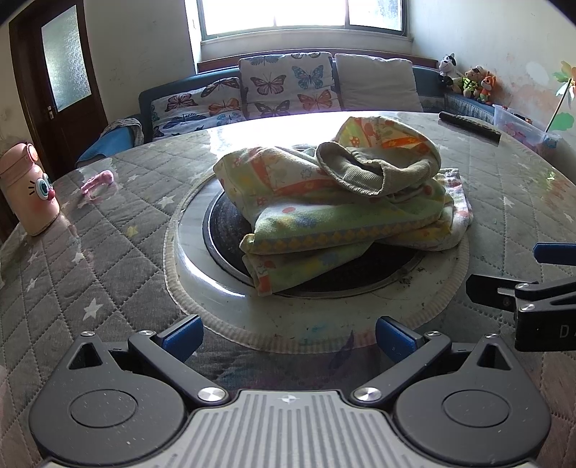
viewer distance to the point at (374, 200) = 19.2 cm
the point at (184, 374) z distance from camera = 6.8 cm
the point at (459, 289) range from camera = 18.0 cm
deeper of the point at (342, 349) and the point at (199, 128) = The point at (199, 128)
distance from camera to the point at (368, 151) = 22.1 cm
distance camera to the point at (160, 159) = 41.8 cm
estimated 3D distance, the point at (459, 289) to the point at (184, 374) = 19.9 cm
